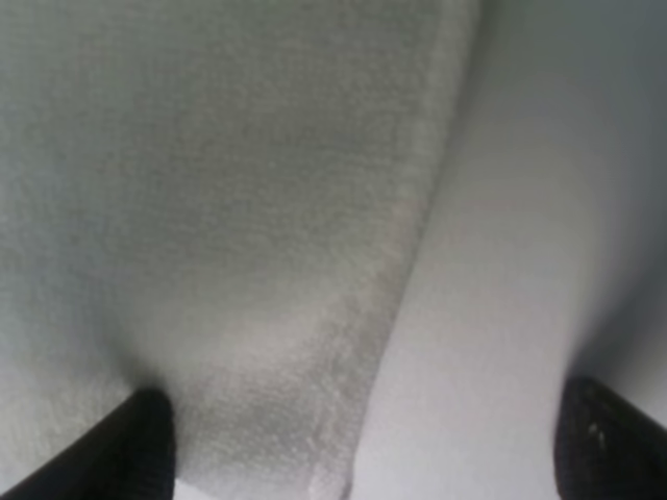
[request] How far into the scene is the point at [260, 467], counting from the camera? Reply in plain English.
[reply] That's 12.7 cm.
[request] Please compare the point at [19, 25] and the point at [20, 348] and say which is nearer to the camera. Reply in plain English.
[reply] Looks like the point at [19, 25].
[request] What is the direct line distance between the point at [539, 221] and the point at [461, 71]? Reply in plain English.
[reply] approx 2.8 cm
